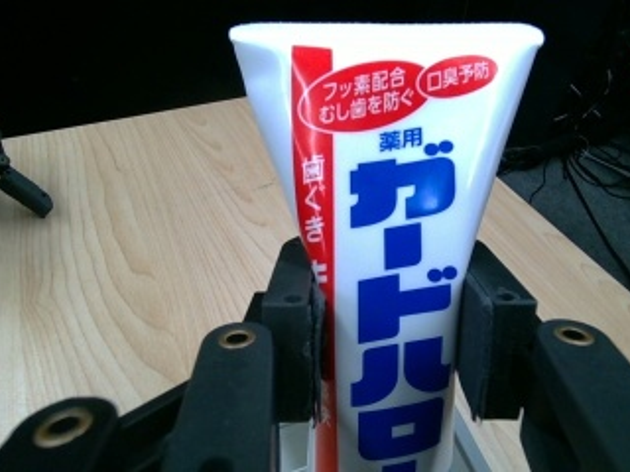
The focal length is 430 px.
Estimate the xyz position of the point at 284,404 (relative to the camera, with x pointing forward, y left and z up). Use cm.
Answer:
(7.7, 0.5, -3.0)

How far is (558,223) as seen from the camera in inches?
55.31

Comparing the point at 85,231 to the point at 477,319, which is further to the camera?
the point at 85,231

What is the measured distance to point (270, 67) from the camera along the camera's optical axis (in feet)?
0.238

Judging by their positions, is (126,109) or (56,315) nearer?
(56,315)

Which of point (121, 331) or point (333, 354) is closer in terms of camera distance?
point (333, 354)

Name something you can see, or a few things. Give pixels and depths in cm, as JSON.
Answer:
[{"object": "white toothpaste tube", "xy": [392, 227], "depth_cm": 7.7}]

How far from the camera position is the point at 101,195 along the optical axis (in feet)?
1.263

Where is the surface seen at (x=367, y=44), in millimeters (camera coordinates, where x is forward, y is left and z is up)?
(69, -9, 31)

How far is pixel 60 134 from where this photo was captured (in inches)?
17.31

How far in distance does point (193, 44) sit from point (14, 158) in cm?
78.8

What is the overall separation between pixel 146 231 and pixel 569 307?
0.349 m

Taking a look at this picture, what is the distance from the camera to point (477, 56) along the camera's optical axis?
69 mm

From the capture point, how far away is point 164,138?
44.8 cm

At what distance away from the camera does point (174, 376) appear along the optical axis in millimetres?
276

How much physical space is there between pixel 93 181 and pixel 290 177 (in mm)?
375

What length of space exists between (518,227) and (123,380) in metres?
0.346

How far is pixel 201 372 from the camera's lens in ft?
0.202
